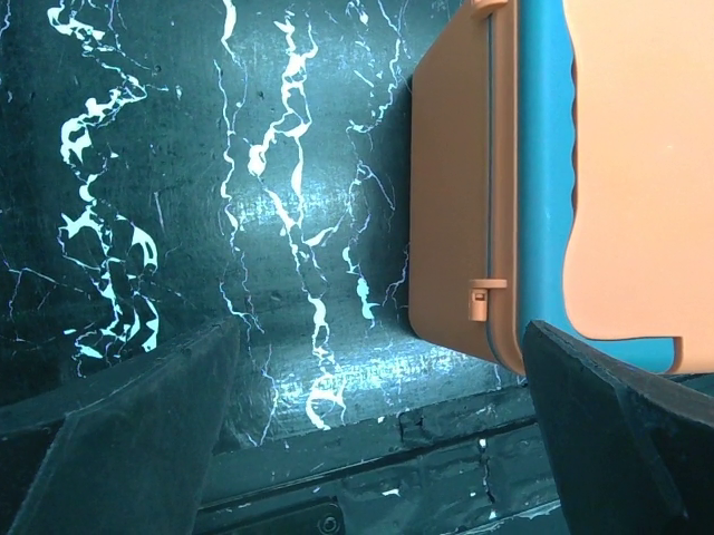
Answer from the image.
### I want to know how far point [573, 328] is from the camera. Use centimetres. A rough figure will do. Digits only.
20

### What is the direct line distance between point [201, 236] and point [573, 328] in centimetres? A rough figure will do. Digits only.
23

### Hey, which is nearer the camera, point [607, 226] or point [201, 236]?
point [607, 226]

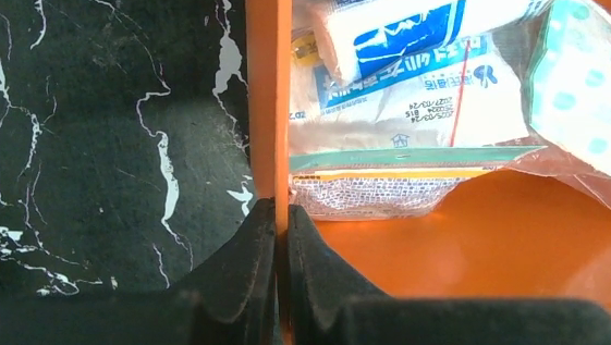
### I want to know how far point [160, 230] is from the camera. Use centimetres. A rough figure will do. Digits only.
25

### What is the direct line distance between point [532, 32] and point [3, 95] in centimetres? A rough figure will do. Digits only.
23

### Hey, which is nearer the camera, point [453, 41] or point [3, 95]?
point [453, 41]

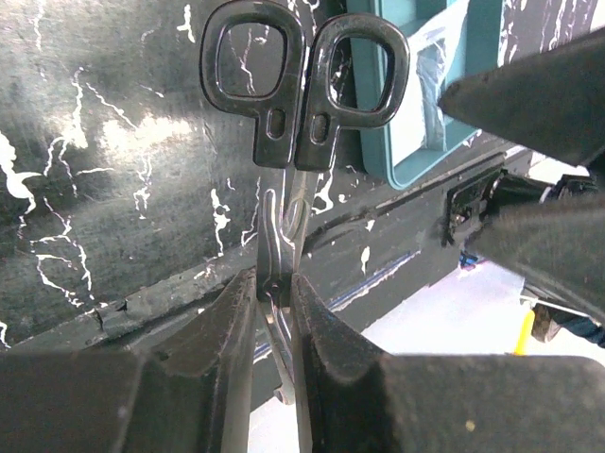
### I want to know how far point [9, 251] is from the camera. Use centimetres. A rough figure will do. Digits only.
17

### What is the direct line distance between point [2, 206] and point [86, 85] in centimetres? A rough figure will do. Digits only.
6

### Hey, which is nearer the camera, point [466, 186] or point [2, 206]?
point [2, 206]

